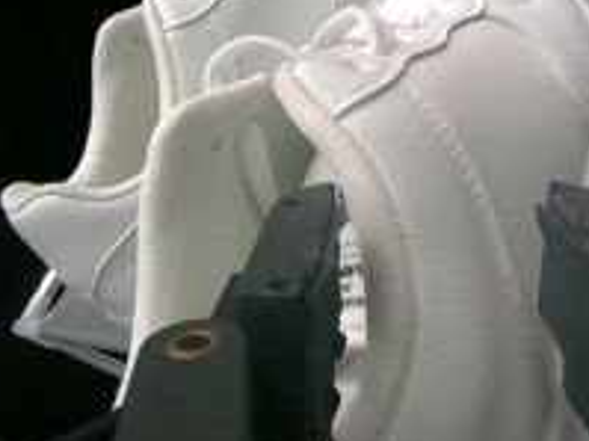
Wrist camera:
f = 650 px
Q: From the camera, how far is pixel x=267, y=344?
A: 3.0 inches
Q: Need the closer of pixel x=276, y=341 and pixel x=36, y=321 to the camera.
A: pixel x=276, y=341
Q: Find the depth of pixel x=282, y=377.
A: 3.0 inches
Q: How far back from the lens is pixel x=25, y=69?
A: 49.8 inches
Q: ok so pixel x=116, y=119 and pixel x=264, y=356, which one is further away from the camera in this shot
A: pixel x=116, y=119
